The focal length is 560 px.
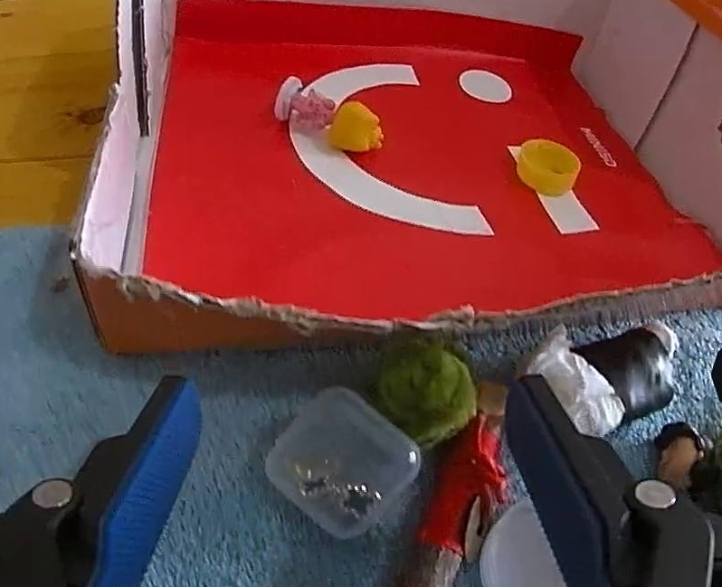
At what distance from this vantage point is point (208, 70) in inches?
10.43

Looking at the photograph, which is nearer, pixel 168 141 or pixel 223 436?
pixel 223 436

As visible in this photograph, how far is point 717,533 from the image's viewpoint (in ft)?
0.227

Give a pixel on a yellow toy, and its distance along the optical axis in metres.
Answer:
[356, 127], 0.232 metres

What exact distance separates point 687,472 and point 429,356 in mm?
101

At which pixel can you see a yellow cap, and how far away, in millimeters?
(548,164), 256 millimeters

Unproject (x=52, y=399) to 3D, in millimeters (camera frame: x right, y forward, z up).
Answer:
(-95, 150, -35)

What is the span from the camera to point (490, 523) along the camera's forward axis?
5.83 inches

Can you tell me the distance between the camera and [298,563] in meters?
0.138

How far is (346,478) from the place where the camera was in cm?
14.1

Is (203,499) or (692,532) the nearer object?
(692,532)

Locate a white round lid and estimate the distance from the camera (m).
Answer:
(519, 573), 0.144 m

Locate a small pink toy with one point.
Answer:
[304, 105]

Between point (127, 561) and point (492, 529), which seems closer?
point (127, 561)

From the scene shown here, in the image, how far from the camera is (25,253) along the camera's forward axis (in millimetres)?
179

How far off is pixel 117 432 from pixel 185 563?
0.144ft

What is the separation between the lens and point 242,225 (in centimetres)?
20.2

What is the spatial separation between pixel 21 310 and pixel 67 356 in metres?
0.027

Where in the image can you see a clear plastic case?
(343, 465)

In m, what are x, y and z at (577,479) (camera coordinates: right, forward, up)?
(0.035, 0.083, -0.031)

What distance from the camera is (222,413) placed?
161 millimetres

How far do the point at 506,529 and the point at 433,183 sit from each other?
0.487 feet

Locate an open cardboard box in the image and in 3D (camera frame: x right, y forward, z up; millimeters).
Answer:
(207, 316), at (-39, 137, -6)
